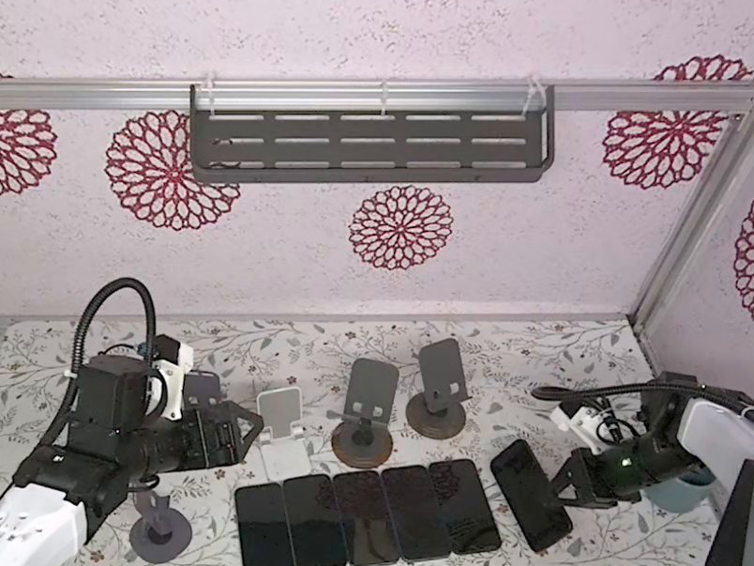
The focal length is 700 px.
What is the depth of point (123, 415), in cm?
64.8
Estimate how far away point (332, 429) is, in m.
1.083
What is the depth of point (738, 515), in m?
0.538
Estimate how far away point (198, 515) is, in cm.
99.5
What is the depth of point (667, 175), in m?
1.078
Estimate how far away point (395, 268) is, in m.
1.221
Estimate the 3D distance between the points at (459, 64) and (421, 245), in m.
0.312
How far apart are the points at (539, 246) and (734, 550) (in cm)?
73.5
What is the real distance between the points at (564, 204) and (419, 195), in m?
0.235
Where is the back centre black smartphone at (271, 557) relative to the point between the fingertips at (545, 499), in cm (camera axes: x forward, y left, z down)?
1.3, 36.7, 8.0
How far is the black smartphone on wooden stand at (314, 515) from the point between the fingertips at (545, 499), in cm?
31.4
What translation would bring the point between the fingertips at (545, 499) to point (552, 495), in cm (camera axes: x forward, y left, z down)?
-1.2, -0.5, -0.8
